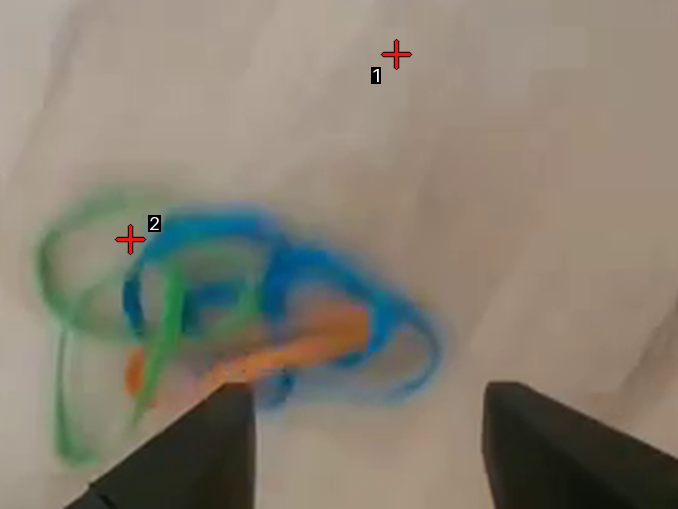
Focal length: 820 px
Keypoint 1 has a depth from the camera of 23.3 centimeters.
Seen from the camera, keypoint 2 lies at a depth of 24.2 centimeters.
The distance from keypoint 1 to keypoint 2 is 9.4 centimeters.
